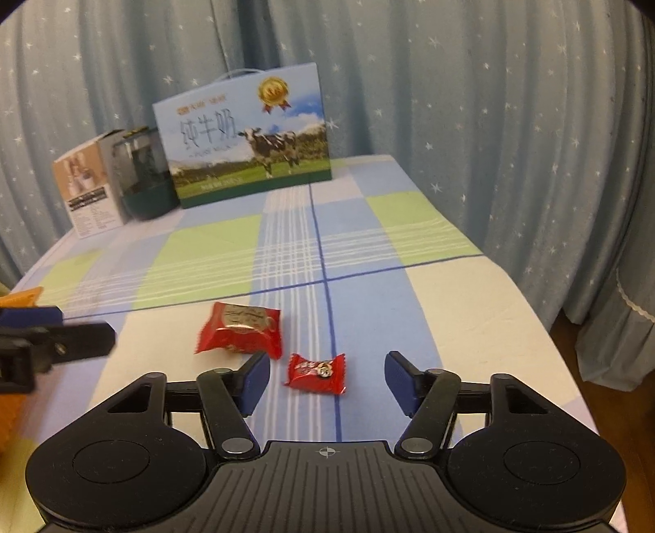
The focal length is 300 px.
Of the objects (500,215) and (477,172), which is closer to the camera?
(477,172)

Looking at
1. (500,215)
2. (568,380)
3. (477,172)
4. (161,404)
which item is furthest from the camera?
(500,215)

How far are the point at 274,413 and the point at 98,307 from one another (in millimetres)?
282

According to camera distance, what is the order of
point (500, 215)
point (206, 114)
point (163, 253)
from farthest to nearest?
point (500, 215), point (206, 114), point (163, 253)

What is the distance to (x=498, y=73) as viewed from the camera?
0.564m

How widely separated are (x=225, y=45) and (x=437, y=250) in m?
0.562

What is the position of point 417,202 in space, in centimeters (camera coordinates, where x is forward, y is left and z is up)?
(39.6, -12.4, 11.0)

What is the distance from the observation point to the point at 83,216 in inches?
18.62

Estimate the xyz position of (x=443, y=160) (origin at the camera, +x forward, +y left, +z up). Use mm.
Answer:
(677, -289, 303)

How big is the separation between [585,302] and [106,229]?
1.613 m

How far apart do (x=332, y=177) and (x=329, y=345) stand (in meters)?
0.360

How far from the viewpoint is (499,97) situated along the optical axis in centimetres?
61.0

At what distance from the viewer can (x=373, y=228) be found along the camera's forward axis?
0.353m

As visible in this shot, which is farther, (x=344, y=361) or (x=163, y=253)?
(x=163, y=253)

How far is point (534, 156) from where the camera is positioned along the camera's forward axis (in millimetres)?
700

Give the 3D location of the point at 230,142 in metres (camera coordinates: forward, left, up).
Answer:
(0.444, 0.155, 0.229)

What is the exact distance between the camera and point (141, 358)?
23.9 cm

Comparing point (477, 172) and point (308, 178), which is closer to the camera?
point (308, 178)

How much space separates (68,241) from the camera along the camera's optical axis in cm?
51.1

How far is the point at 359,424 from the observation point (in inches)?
6.97

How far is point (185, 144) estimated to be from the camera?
43.4 cm

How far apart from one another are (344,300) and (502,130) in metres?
0.767

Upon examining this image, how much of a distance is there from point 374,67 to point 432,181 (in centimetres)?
32.0
